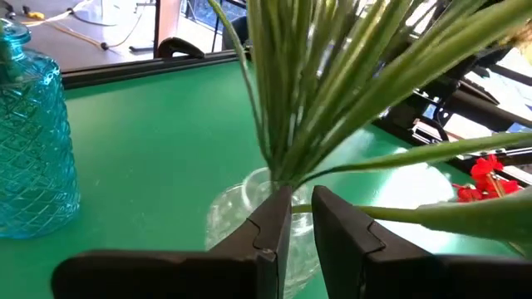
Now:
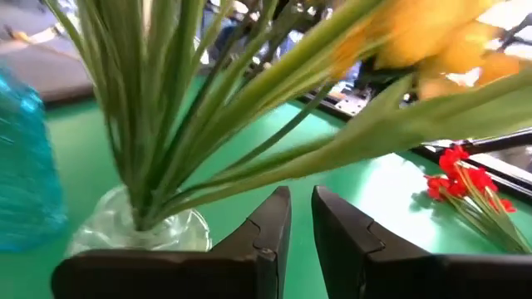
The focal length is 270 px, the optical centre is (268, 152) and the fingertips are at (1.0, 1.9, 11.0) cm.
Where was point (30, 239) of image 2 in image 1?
[42, 228]
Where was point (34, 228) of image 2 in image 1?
[47, 217]
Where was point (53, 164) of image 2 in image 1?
[69, 148]
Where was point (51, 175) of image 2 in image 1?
[67, 159]
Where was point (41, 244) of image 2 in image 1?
[52, 233]
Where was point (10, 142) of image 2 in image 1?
[23, 118]
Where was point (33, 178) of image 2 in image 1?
[49, 162]
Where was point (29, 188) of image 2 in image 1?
[44, 173]
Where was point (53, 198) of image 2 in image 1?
[68, 184]
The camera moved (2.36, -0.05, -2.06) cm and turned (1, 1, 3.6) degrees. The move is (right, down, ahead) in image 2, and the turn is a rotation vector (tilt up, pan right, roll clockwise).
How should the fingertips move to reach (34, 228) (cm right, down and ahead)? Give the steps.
Match in image 1: (47, 217)
Lens distortion: small
Without the rotation = (47, 217) rotated by (-1, -1, -3.6) degrees = (43, 237)
Shift in x = 43 − 34 = 9 px, too small to triangulate
Depth ≈ 19.9 cm
Right of the camera ≈ -17.5 cm
Down from the camera ≈ 5.7 cm
Offset = (right, down, depth) − fingertips = (-17.5, 5.7, 19.9) − (1.0, 1.9, 11.0) = (-18.5, 3.8, 8.9) cm
Would the fingertips close on that exact spot? no
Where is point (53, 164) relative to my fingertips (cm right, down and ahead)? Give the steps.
Match in image 1: (69, 148)
Lens distortion: small
Without the rotation = (69, 148) rotated by (-1, -1, -3.6) degrees = (62, 166)
Shift in x = 62 − 53 = 9 px, too small to triangulate
Depth ≈ 20.2 cm
Right of the camera ≈ -16.3 cm
Down from the camera ≈ 1.0 cm
Offset = (right, down, depth) − fingertips = (-16.3, 1.0, 20.2) − (1.0, 1.9, 11.0) = (-17.3, -0.9, 9.2) cm
Would the fingertips close on that exact spot? no
